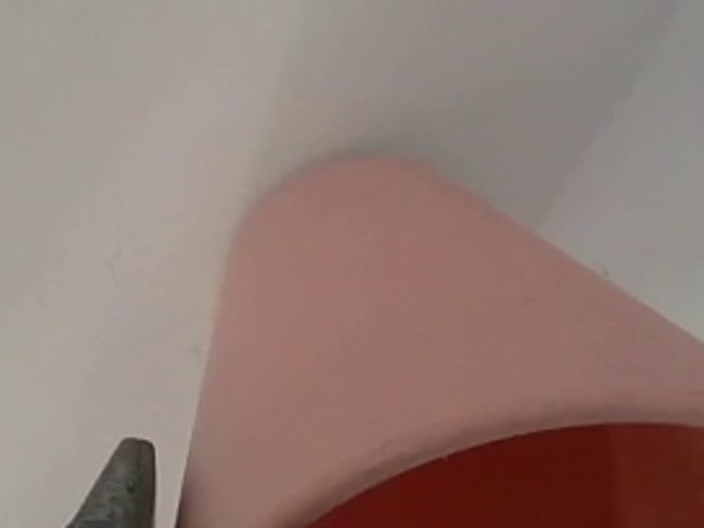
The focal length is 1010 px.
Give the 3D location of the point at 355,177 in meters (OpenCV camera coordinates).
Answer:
(0.000, -0.017, 0.209)

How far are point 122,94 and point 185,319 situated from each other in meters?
0.050

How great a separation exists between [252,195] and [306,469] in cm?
12.7

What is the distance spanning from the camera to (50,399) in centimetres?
21.7

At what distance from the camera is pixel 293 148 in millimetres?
216

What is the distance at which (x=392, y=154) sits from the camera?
0.221m

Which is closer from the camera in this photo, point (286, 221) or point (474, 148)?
point (286, 221)

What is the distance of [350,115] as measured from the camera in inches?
8.55

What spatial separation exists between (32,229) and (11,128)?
0.021 meters

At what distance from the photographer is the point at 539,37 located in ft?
0.733

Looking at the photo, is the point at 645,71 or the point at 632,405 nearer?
the point at 632,405

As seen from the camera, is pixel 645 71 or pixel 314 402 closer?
pixel 314 402

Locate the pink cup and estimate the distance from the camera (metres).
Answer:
[474, 376], 0.102 metres

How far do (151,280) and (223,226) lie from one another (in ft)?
0.064

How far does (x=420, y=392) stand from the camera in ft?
0.335

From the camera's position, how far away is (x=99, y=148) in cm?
20.5

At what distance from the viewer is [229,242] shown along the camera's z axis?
0.218m

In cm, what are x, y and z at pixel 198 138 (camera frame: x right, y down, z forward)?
(-3.2, -2.6, 20.9)
